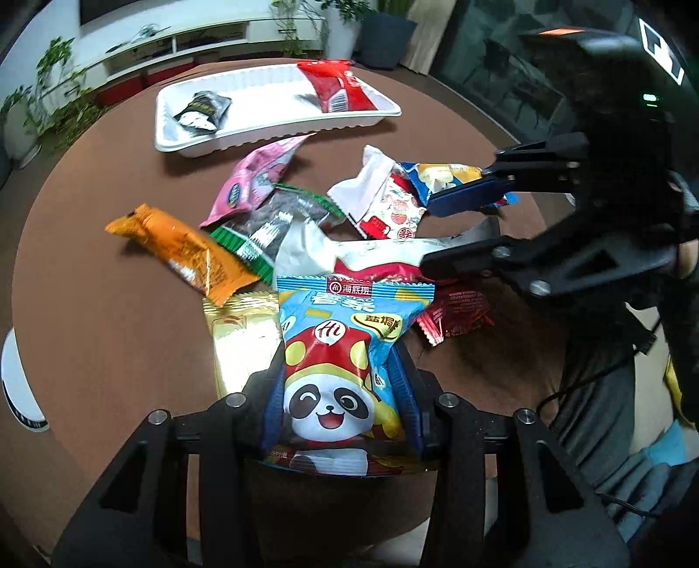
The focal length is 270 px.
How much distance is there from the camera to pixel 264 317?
172mm

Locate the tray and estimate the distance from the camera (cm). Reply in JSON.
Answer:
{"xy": [280, 127], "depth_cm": 27.2}

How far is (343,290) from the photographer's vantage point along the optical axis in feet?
0.448

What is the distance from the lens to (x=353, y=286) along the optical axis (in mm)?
137

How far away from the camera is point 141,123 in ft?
0.949

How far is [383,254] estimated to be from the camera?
0.185 meters

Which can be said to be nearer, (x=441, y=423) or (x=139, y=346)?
(x=441, y=423)

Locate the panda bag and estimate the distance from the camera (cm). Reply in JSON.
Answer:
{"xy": [345, 350], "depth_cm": 10.2}

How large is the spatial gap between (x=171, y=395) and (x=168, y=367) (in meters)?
0.021

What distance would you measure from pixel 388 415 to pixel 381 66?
2885mm

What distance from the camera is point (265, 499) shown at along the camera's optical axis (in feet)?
0.433

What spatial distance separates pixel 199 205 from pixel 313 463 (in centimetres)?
25.0

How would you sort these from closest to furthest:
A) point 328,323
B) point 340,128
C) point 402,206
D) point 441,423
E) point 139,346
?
point 441,423, point 328,323, point 139,346, point 402,206, point 340,128

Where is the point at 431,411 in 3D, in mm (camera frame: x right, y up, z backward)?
(27, -39, -73)

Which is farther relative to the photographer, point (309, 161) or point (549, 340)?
point (309, 161)

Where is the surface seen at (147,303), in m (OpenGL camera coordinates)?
(-0.160, -0.016, -0.180)

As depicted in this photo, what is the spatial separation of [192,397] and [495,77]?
10.835 feet

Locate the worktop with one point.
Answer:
[109, 306]

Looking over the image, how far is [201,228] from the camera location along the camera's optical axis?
21.9 cm

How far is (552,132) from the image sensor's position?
5.687 ft
